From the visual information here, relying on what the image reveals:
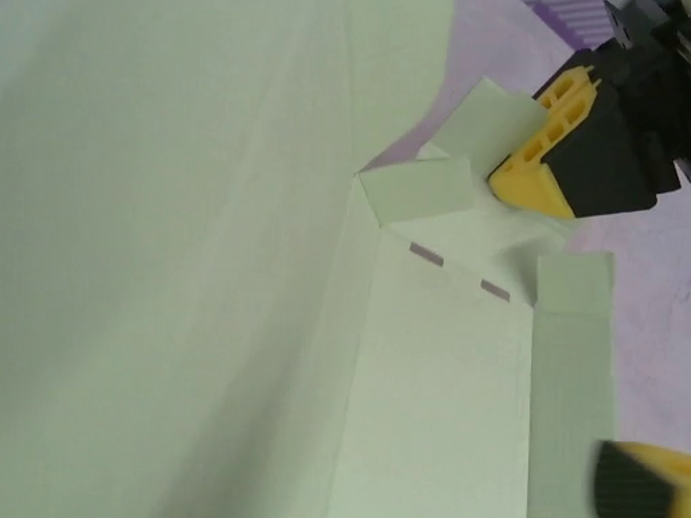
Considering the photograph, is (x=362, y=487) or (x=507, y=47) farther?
(x=507, y=47)

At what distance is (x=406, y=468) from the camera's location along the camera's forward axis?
21.5 cm

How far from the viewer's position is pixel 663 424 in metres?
0.300

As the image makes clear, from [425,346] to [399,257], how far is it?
1.83 inches

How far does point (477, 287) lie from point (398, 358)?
6.7cm

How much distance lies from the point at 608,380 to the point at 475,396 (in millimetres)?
70

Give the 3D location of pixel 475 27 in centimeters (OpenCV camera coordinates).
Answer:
(11.0, -19.5, 44.5)

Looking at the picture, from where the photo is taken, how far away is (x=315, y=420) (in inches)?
7.83

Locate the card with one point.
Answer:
(207,242)

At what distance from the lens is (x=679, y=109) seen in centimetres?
20.5

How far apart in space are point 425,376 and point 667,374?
0.189m

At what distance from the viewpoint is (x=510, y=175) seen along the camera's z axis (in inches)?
9.50

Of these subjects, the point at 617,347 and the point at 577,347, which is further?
the point at 617,347

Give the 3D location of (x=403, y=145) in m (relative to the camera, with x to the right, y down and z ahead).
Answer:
(0.036, -0.070, 0.328)

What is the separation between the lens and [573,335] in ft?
0.883

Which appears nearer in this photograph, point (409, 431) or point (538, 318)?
point (409, 431)

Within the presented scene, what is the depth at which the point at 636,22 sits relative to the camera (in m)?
0.218

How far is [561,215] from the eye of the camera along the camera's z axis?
0.240 metres
